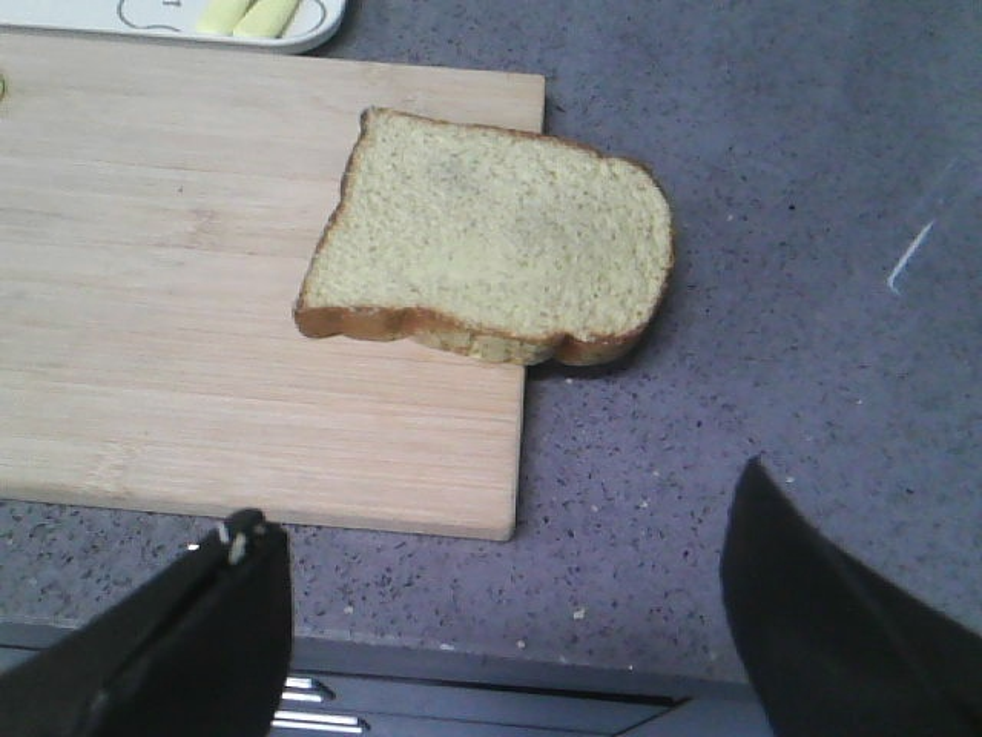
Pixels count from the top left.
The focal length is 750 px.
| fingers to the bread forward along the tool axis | 0.203 m. |
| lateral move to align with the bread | 0.006 m to the left. |
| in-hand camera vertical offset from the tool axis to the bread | 0.005 m up. |
